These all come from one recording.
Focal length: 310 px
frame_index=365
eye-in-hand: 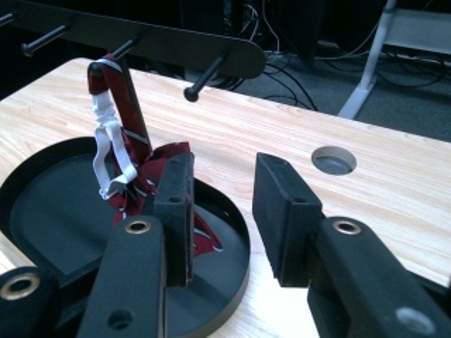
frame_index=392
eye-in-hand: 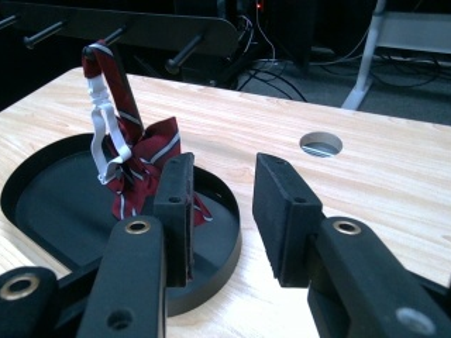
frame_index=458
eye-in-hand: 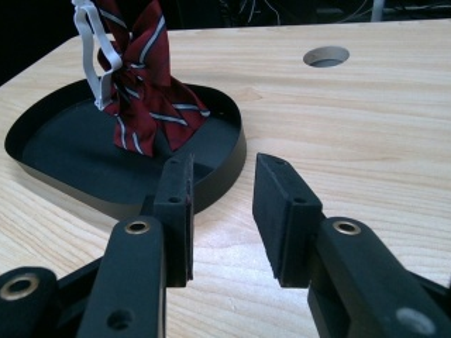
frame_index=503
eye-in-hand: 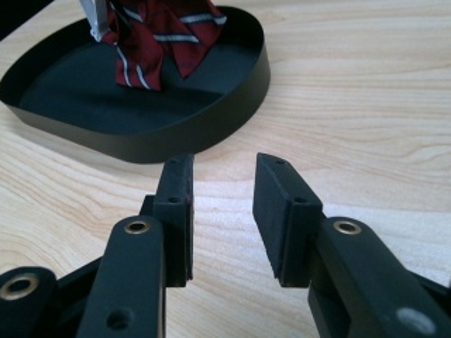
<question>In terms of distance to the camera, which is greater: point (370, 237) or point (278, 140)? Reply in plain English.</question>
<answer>Point (278, 140) is further away.</answer>
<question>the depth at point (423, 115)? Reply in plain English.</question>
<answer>It's roughly 7.0 in from the lens.</answer>
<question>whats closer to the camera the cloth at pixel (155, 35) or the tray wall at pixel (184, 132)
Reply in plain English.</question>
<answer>The tray wall is the nearer one.</answer>
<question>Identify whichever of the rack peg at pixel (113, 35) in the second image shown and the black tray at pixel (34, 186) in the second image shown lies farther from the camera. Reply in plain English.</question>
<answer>Farther: the black tray</answer>
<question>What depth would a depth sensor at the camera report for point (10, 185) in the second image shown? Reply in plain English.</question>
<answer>I'd estimate 13.6 in.</answer>
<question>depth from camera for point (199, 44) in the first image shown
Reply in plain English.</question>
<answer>The camera is 7.2 in from point (199, 44) in the first image shown.</answer>
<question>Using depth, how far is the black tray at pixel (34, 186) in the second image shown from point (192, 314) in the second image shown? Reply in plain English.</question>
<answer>Somewhere around 10.6 in.</answer>
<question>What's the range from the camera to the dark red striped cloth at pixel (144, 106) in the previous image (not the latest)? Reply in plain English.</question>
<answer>The dark red striped cloth at pixel (144, 106) in the previous image (not the latest) sits about 11.0 in away.</answer>
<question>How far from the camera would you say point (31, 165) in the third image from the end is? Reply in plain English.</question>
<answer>I'd say 14.8 in.</answer>
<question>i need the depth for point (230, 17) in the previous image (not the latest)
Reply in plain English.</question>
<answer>Somewhere near 67.5 in.</answer>
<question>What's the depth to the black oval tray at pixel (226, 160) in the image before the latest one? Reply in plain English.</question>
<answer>Looks like 9.1 in.</answer>
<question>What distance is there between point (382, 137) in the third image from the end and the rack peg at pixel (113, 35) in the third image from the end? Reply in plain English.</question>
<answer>approx 12.8 in</answer>
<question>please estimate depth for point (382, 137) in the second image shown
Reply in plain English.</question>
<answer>I'd estimate 15.2 in.</answer>
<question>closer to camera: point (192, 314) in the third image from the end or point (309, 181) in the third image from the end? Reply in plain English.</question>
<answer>point (192, 314) in the third image from the end</answer>
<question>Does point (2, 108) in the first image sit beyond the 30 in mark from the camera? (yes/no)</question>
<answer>no</answer>
